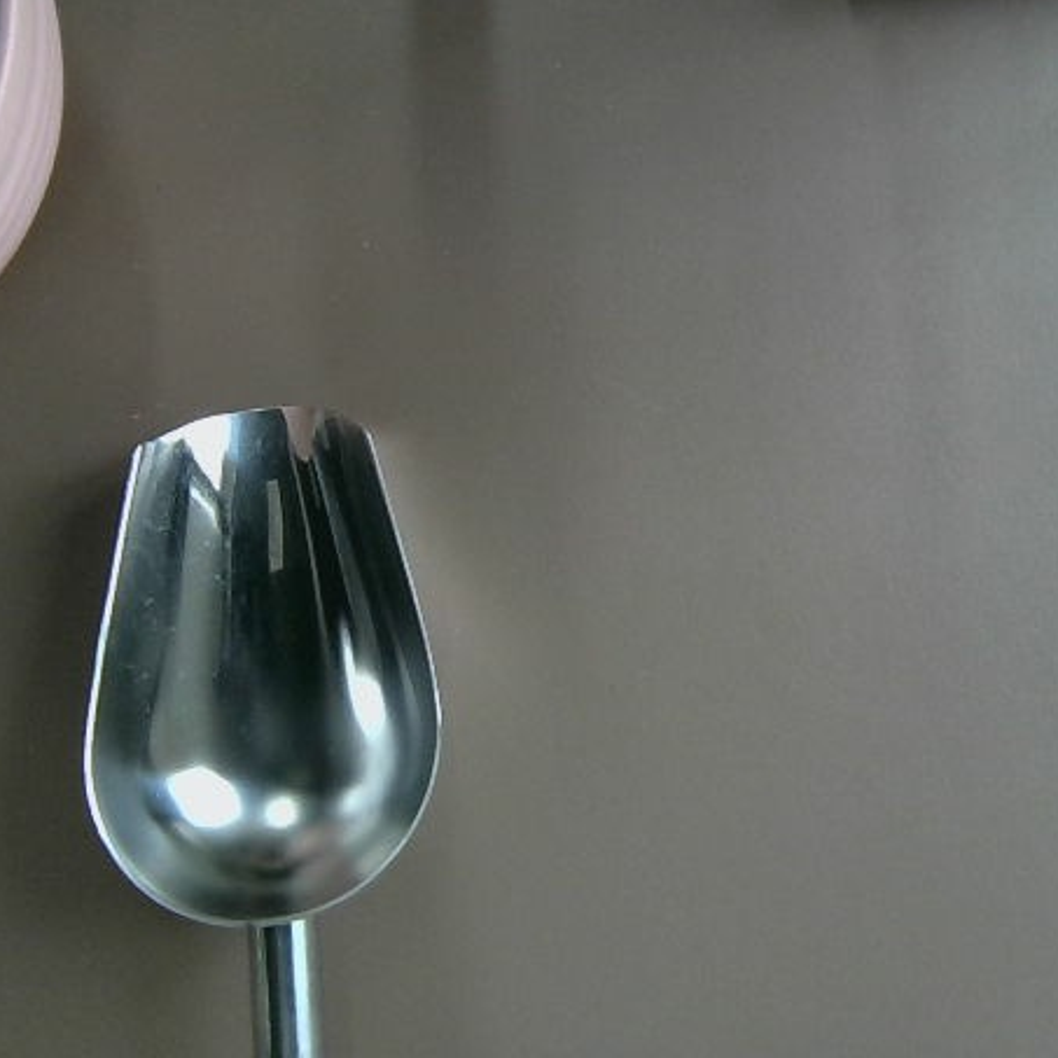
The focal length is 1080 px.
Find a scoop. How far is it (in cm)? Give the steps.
Position in the image: (265, 685)
Edge pixels: (239, 925), (303, 413)
Span in pixels = √((303 - 239)² + (925 - 413)²) = 516 px
Actual span ≈ 14.3 cm
Depth = focal length × actual span / span in pixels = 1080 × 14.3 / 516 = 29.9 cm
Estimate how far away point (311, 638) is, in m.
0.307
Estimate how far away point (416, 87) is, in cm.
33.5
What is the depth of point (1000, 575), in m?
0.337
